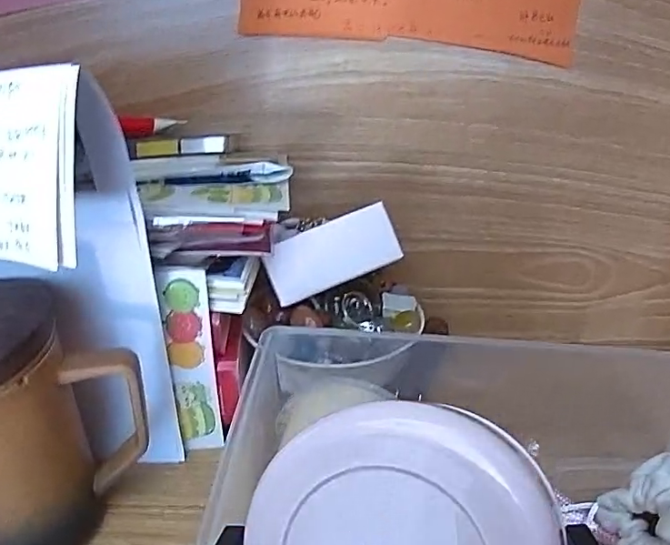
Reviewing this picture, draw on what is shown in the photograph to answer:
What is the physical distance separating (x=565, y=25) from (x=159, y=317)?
297mm

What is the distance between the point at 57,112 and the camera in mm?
159

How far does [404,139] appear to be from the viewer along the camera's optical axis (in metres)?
0.349

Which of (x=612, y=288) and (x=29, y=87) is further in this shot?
(x=612, y=288)

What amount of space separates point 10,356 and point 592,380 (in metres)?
0.275

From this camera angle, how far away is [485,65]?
0.330 metres

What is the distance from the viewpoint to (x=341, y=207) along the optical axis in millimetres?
365

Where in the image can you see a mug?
(0, 434)

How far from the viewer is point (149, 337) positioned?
10.06 inches

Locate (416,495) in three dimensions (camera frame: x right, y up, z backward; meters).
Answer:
(0.013, -0.036, -0.085)

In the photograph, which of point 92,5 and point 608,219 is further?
point 608,219

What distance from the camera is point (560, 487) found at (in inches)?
10.57

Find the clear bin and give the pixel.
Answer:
(500, 361)

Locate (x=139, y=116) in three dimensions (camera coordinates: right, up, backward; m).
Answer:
(-0.114, 0.094, -0.304)

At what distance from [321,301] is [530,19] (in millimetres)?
221

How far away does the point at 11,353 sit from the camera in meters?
0.182

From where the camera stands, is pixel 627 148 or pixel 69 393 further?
pixel 627 148

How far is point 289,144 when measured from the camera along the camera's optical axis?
347 millimetres

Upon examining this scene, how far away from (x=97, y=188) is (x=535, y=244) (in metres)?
0.290
